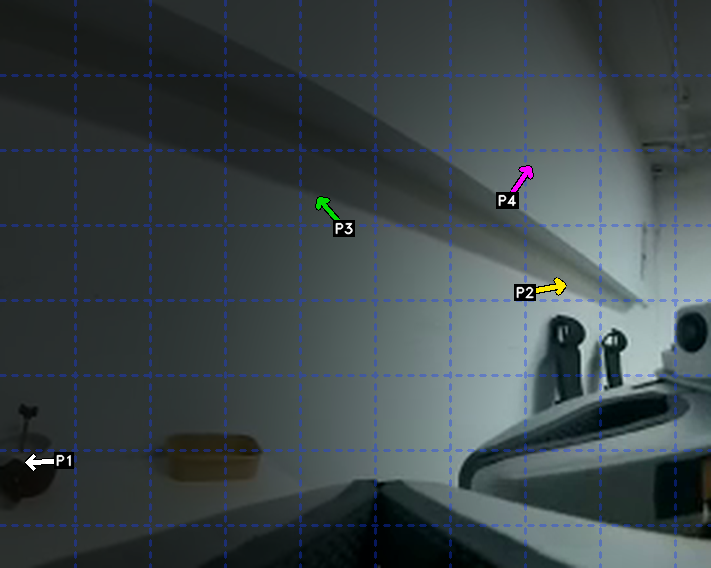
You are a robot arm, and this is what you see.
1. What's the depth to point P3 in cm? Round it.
95 cm
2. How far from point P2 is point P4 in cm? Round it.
99 cm
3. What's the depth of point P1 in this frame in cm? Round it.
43 cm
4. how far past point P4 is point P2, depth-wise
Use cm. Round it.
69 cm
